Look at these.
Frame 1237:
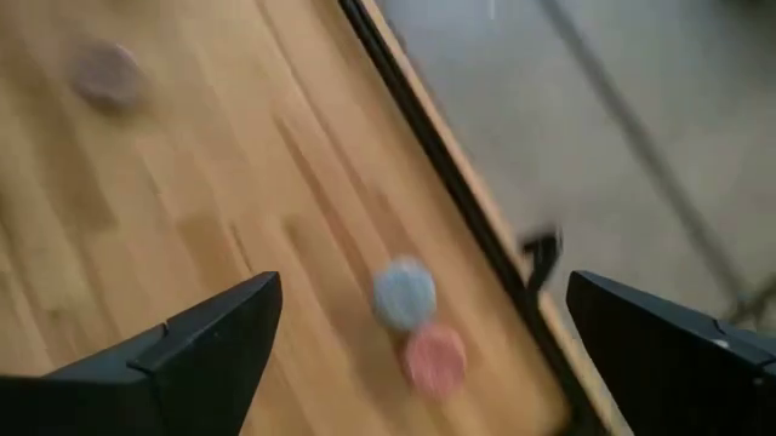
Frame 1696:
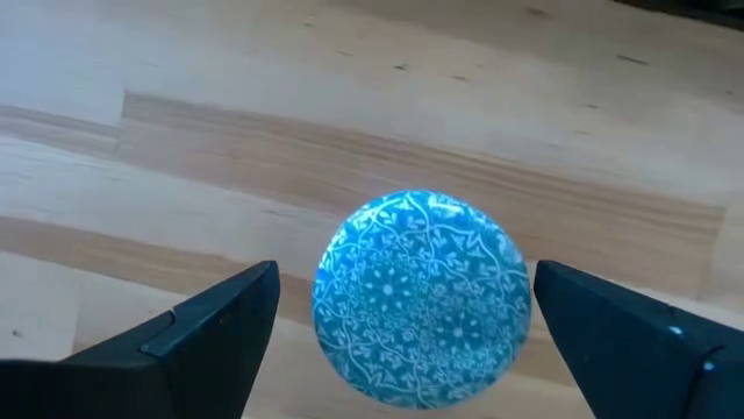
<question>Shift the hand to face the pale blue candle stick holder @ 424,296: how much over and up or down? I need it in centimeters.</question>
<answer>right: 0.2 cm, down: 0.2 cm</answer>
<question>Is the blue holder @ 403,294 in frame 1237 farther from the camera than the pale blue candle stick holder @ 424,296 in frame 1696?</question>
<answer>yes</answer>
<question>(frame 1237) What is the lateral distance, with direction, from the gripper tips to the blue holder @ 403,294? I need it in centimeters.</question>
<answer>left: 0.4 cm</answer>
